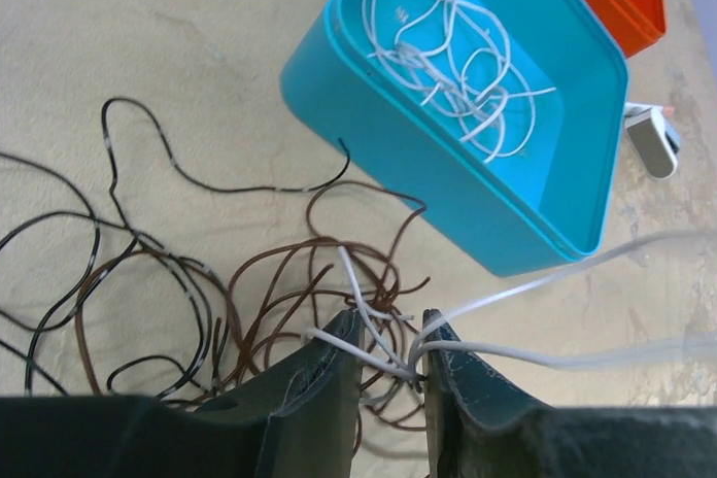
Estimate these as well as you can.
[request] Holding the teal bin at 518,207 in place, would the gripper need a rightward shift to come in line with it? True or false?
[reply] True.
[request] The teal bin at 518,207 is fixed in place; which horizontal direction should the orange box at 630,13 be shifted to reach it?
[reply] Left.
[request] So to get the teal bin at 518,207 to the orange box at 630,13, are we moving it closer to the camera or farther from the camera?
[reply] Farther.
[request] If someone slid the orange box at 630,13 over to the teal bin at 518,207, would it travel up or down in the frame?
[reply] Down.
